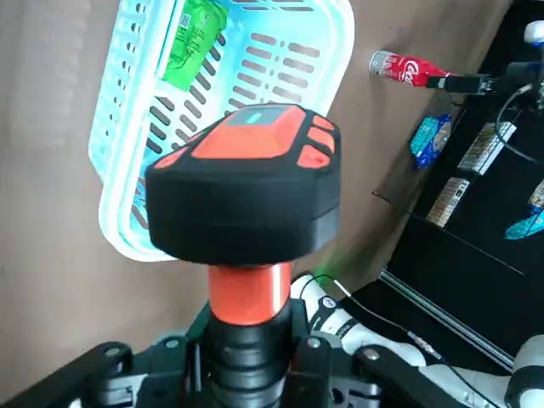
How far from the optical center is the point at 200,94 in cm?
47.8

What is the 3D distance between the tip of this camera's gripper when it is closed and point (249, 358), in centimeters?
4.5

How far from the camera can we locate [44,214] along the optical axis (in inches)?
16.39

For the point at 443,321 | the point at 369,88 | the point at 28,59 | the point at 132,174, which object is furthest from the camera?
the point at 443,321

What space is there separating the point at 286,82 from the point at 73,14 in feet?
0.81

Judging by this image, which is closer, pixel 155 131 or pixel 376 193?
pixel 155 131

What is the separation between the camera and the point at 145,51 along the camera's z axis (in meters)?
0.25

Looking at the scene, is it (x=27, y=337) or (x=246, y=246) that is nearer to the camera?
(x=246, y=246)

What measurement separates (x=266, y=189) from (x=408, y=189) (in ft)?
4.04

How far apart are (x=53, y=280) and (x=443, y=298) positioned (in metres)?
1.35

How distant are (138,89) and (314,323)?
0.77 metres

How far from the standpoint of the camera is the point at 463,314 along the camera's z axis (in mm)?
1280

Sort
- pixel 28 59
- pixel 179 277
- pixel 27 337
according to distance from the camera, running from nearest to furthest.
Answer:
pixel 28 59, pixel 27 337, pixel 179 277

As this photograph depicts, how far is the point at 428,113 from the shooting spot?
1.01 metres

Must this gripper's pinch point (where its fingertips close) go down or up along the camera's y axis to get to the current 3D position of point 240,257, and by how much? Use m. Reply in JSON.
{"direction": "up", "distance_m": 0.038}

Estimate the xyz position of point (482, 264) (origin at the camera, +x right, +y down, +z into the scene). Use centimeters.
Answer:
(75.5, 20.3, 118.2)

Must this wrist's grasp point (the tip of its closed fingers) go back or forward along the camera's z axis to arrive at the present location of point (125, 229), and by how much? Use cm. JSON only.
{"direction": "forward", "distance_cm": 14.5}

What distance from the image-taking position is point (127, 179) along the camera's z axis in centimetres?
28.0

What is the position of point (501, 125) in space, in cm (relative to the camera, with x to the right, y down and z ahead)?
(64.1, -23.4, 91.6)

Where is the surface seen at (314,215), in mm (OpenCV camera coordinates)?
(11, 2, 86)

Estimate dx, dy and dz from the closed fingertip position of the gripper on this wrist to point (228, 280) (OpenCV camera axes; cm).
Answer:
(-0.6, -2.8, -5.0)

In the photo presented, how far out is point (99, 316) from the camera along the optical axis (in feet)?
1.80

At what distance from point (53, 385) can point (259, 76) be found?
1.444ft

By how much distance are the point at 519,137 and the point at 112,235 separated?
3.479 feet

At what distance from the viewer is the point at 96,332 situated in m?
0.56

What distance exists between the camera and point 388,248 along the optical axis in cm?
138.4
